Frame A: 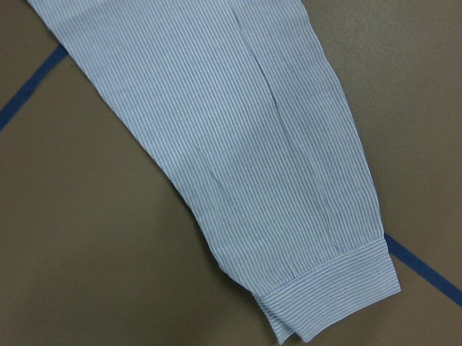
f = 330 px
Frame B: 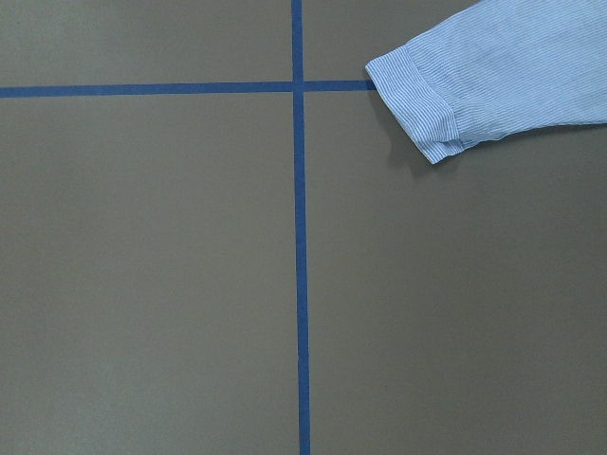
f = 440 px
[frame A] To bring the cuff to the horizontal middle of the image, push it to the left.
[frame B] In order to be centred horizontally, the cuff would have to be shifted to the left.
